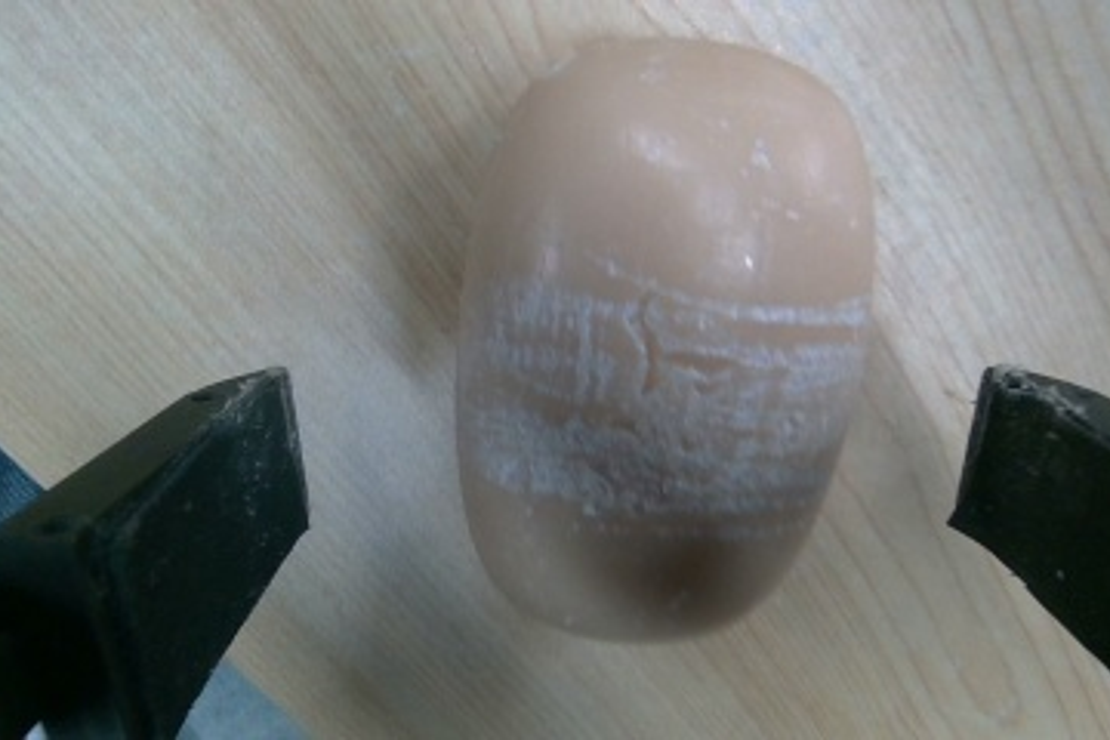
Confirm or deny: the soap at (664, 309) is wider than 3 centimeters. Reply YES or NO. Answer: YES
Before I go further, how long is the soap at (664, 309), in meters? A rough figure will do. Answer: 0.08 meters
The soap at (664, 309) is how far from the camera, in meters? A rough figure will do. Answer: 0.07 meters
